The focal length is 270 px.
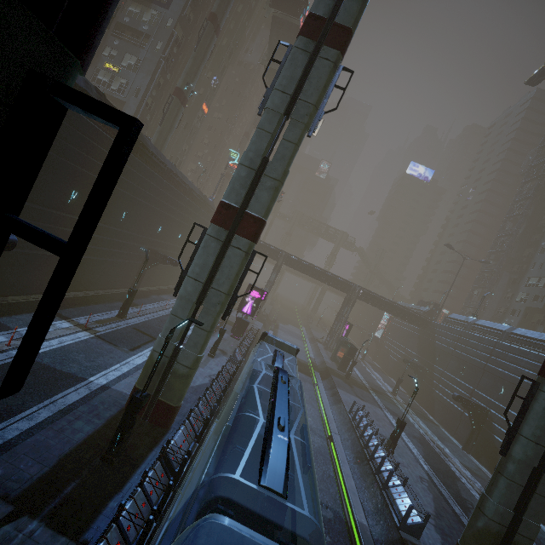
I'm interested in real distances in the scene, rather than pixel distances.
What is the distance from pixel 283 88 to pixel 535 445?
1809 centimetres

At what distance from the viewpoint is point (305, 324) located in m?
69.4

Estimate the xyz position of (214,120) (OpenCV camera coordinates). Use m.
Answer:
(-12.24, -31.90, 57.19)

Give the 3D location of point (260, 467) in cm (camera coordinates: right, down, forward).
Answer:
(-23, 370, 518)

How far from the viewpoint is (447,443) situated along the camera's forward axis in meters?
27.7

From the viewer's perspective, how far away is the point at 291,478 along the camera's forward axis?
247 inches

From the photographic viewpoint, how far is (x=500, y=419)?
26.2m

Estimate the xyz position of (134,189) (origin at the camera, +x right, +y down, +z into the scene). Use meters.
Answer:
(-11.78, -7.07, 23.20)

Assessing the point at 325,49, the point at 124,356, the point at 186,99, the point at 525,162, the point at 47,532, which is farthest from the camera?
the point at 525,162

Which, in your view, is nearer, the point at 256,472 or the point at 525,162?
the point at 256,472

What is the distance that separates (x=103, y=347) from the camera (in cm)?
1619

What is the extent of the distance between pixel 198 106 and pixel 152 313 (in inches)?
1431

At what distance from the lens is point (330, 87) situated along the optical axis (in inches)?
474

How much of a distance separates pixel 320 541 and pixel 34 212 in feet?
73.0

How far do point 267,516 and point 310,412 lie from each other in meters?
18.6

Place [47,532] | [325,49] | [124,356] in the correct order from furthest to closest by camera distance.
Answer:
[124,356]
[325,49]
[47,532]

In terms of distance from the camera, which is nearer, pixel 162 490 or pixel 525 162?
pixel 162 490

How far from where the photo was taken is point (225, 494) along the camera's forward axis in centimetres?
586

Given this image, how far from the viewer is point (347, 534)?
40.9 ft

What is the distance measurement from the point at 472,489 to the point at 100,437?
25395mm

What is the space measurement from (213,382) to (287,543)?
11724mm

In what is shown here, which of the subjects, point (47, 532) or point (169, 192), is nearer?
point (47, 532)

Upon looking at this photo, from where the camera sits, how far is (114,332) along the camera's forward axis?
1852cm
